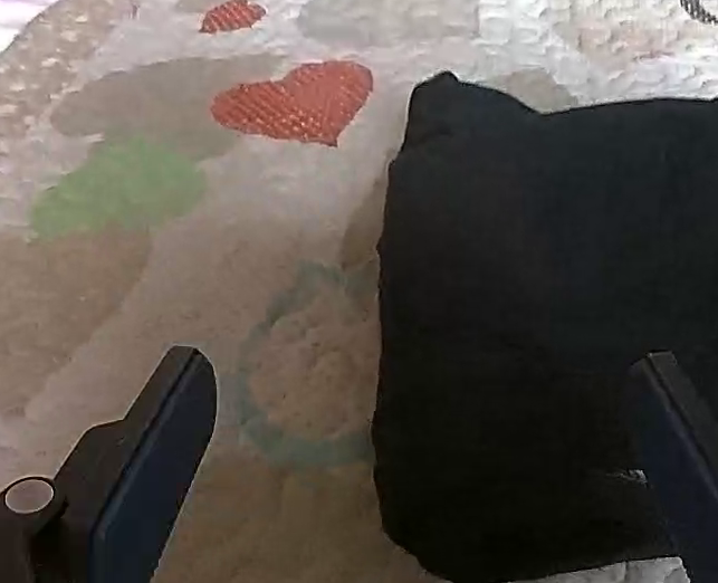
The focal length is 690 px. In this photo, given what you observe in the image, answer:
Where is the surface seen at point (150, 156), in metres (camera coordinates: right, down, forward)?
(-0.113, -0.069, 0.353)

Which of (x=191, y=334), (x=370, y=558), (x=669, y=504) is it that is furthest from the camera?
(x=191, y=334)

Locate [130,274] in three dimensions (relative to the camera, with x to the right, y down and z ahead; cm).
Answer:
(-10.0, -0.6, 29.0)

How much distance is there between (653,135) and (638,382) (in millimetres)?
152

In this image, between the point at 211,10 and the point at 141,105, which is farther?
the point at 211,10

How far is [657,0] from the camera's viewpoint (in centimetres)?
41.4

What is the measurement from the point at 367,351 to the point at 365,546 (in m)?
0.07

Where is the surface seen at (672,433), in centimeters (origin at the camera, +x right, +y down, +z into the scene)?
(4.6, 2.3, 9.5)

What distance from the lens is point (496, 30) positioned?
41.5 centimetres

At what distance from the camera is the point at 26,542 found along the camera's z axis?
0.07 metres

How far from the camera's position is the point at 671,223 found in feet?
0.70

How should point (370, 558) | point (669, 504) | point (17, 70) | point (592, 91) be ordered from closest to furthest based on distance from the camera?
point (669, 504)
point (370, 558)
point (592, 91)
point (17, 70)

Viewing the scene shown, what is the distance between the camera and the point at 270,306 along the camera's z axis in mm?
269

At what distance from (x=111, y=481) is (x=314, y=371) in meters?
0.16

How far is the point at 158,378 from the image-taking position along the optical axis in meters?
0.11

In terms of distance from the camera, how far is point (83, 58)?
44.9 centimetres

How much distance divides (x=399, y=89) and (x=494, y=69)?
5.9cm

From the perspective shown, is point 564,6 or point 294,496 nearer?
point 294,496

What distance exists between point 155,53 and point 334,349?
293 mm

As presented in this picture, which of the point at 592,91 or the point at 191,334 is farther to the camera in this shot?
the point at 592,91

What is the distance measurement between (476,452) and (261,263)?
0.15m

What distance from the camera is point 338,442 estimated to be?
0.730 ft

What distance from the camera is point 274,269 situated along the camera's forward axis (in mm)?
283
